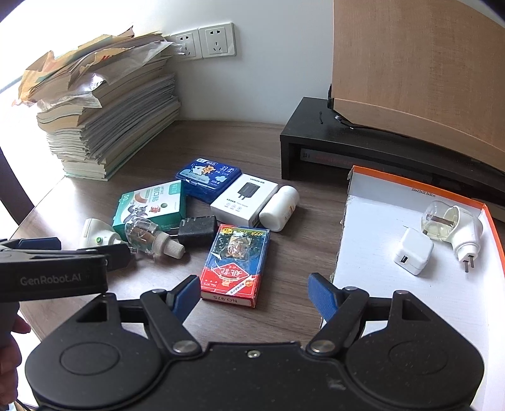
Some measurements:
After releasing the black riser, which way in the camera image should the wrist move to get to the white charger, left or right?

Right.

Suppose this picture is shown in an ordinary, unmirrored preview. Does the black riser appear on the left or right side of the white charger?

Left.

